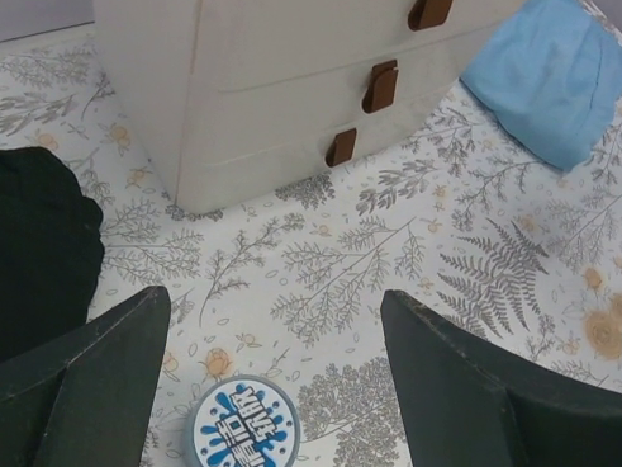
The surface at 582,93 is farther from the camera than the surface at 544,359 by 3.8 inches.
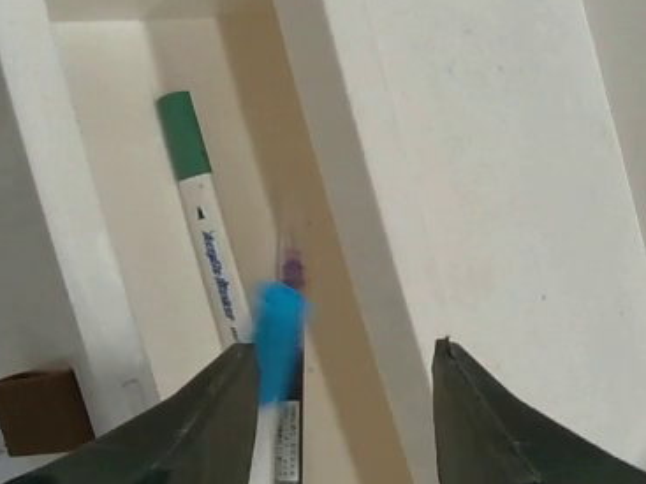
The surface at 249,102 is farther from the camera than the surface at 20,0 by 4.4 inches.
